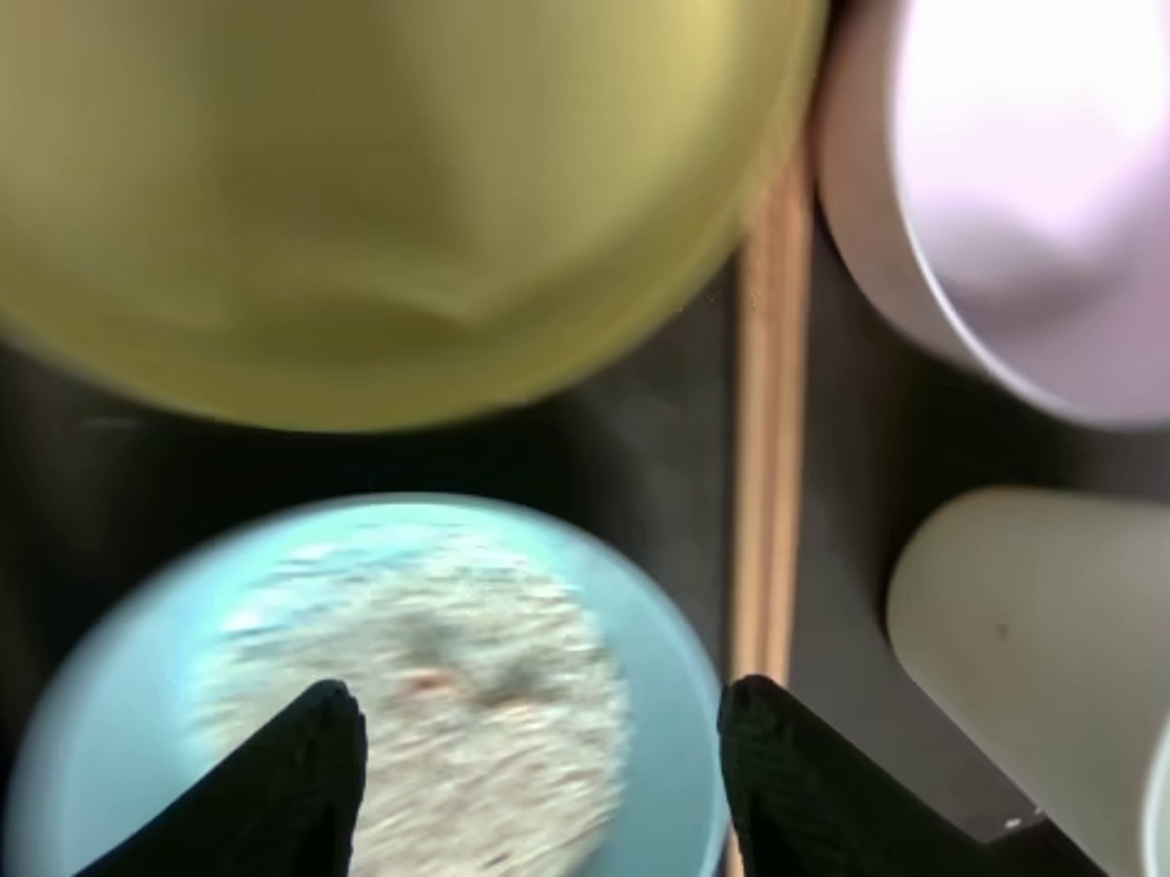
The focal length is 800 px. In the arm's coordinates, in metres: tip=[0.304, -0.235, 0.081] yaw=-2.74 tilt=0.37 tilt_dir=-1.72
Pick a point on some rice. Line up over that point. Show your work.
Rice: pixel (420, 612)
Spot straight below the gripper: (457, 549)
Gap right in the picture: about -0.008 m
Gap up in the picture: about -0.014 m
Picture right, in the arm's axes = (cos(yaw), sin(yaw)) = (cos(-2.74), sin(-2.74)) = (-0.920, -0.391)
Picture up, in the arm's axes = (-sin(yaw), cos(yaw)) = (0.391, -0.920)
Move = gap right * picture right + gap up * picture up = -0.008 * (-0.920, -0.391) + (-0.014) * (0.391, -0.920) = (0.002, 0.016) m
Goal = tip + move = (0.304, -0.235) + (0.002, 0.016) = (0.306, -0.219) m
Length of the move = sqrt(0.002^2 + 0.016^2) = 0.016 m
Lined up before moving (within 0.02 m)? 0.016 < 0.02, so yes
